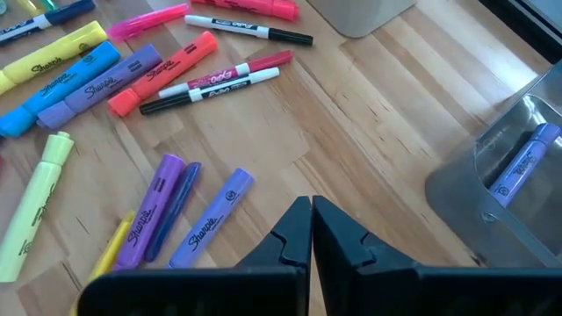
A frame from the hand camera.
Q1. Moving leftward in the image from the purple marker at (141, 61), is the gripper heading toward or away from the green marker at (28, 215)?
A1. Toward.

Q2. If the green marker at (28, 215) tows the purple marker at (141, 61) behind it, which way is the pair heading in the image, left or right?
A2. Left.

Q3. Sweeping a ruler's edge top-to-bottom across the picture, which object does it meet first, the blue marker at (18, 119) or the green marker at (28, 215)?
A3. The blue marker.

